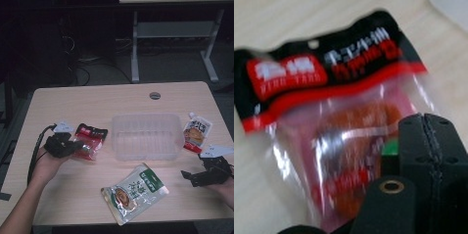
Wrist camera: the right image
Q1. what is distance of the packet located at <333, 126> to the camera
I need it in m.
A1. Roughly 0.162 metres.

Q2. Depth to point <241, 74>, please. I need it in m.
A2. Roughly 0.184 metres.

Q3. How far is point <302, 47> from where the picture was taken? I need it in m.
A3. Roughly 0.193 metres.

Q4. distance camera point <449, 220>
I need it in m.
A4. Roughly 0.075 metres.

